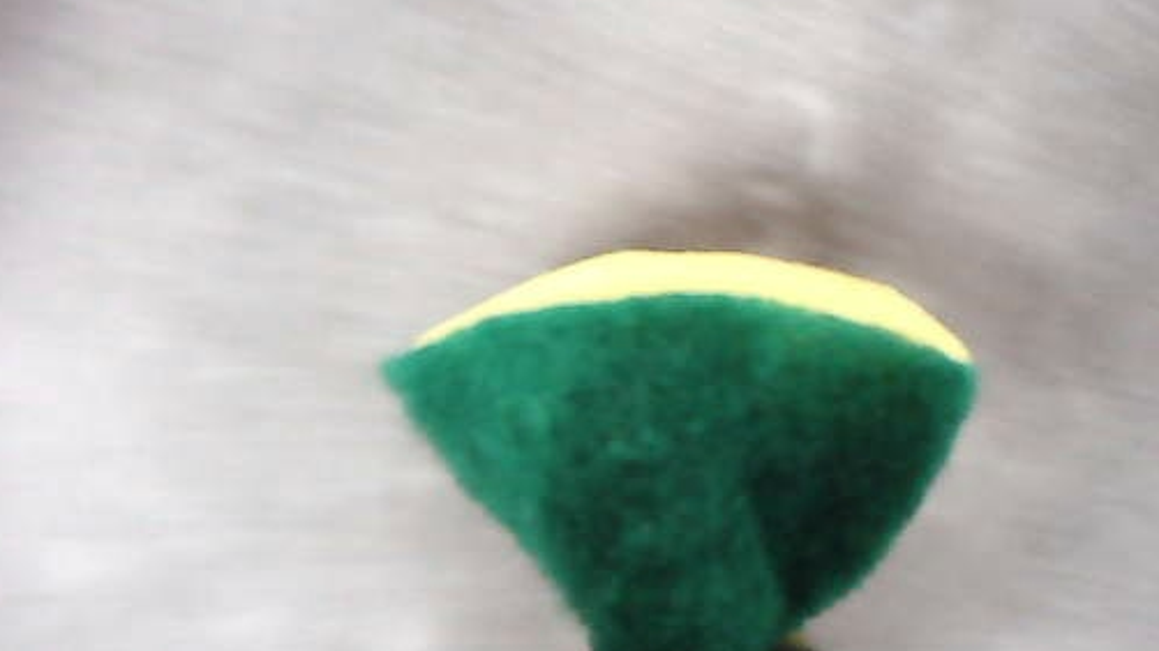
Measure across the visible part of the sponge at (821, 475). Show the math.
True size ~ 4.8 cm
Endpoints: (572, 610), (973, 394)
Apparent size = sqrt((973 - 572)**2 + (610 - 394)**2) = 455 px
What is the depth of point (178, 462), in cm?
14.8
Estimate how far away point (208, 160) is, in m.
0.142
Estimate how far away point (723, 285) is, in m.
0.105
